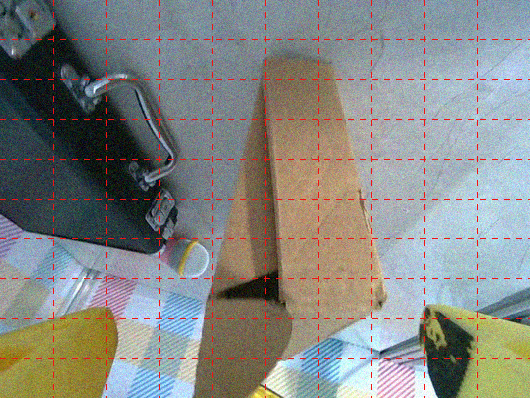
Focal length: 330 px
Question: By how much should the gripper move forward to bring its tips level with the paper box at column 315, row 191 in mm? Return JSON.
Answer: {"estimate_mm": 50}

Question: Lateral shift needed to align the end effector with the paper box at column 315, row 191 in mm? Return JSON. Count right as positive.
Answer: {"right_mm": 20}

